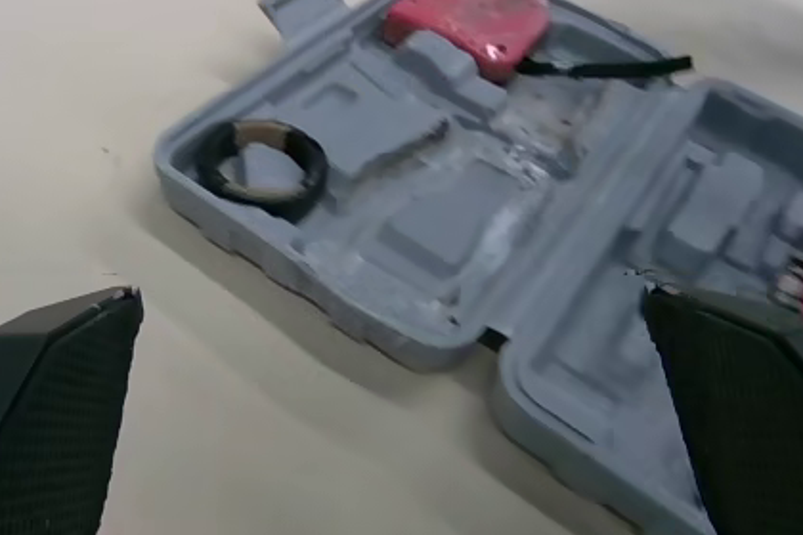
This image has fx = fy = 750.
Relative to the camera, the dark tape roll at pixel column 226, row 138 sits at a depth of 253mm.
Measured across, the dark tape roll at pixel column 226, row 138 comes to 43mm.
